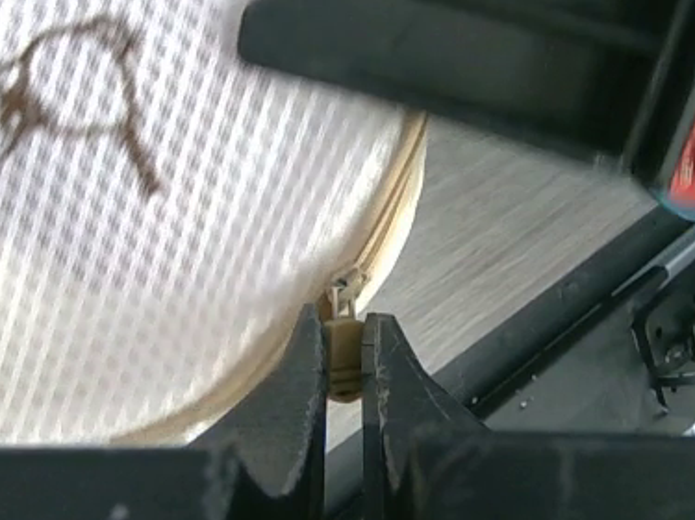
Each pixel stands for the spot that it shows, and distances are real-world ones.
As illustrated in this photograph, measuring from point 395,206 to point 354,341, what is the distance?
44 mm

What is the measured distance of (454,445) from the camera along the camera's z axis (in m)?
0.034

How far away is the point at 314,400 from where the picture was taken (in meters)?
0.096

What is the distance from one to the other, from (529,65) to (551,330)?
0.292 m

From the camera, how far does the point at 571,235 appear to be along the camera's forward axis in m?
0.392

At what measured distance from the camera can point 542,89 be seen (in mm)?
133

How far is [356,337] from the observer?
12.6cm

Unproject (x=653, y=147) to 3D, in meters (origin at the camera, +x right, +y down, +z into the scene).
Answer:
(0.053, -0.019, 0.122)

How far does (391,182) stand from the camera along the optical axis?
15.8 centimetres

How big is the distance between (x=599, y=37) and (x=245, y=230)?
87mm

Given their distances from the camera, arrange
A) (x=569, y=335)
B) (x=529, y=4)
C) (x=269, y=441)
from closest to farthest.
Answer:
(x=269, y=441), (x=529, y=4), (x=569, y=335)

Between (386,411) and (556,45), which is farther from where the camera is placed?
(556,45)

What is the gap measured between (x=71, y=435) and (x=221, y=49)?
10.2 cm

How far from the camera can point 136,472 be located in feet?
0.109

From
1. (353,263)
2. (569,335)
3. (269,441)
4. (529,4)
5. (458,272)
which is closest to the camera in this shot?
(269,441)

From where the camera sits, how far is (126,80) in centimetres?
15.2

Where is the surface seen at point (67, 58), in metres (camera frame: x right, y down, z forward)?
(-0.058, -0.042, 0.150)

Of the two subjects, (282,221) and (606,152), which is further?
(282,221)

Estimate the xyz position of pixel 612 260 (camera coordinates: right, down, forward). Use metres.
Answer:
(0.154, 0.000, 0.419)

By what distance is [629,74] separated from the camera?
0.414ft

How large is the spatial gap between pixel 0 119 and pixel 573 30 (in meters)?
0.116

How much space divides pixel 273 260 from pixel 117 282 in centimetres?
3.9

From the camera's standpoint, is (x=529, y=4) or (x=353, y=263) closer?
(x=529, y=4)
